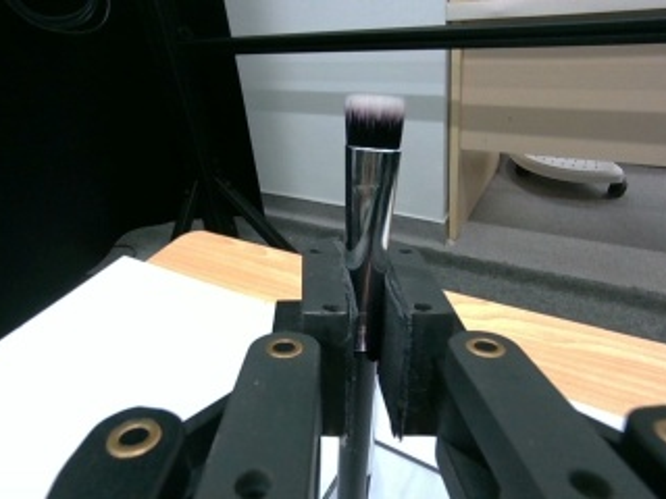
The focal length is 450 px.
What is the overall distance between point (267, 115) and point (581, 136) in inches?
38.40

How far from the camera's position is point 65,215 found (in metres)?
1.273

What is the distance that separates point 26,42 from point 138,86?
0.323 metres

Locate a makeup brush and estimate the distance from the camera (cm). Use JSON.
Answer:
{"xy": [367, 198], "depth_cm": 9.3}

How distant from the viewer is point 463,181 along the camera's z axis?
4.830 ft

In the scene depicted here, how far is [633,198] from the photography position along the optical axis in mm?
1631

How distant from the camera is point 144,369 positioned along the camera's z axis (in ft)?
1.155

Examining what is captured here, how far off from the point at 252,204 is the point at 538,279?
0.943 meters

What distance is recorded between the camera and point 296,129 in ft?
5.102

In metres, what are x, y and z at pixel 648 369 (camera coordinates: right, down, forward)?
(0.223, 0.085, 0.326)

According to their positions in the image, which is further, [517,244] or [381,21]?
[517,244]

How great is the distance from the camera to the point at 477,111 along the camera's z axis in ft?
4.183

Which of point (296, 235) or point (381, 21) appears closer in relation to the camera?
point (381, 21)

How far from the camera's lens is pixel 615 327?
1.157 m

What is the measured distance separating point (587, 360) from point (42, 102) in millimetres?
1340

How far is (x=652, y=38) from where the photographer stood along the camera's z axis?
0.732 meters

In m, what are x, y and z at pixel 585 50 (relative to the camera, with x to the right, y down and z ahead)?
(0.598, -0.471, 1.083)

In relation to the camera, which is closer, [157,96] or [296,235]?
[157,96]
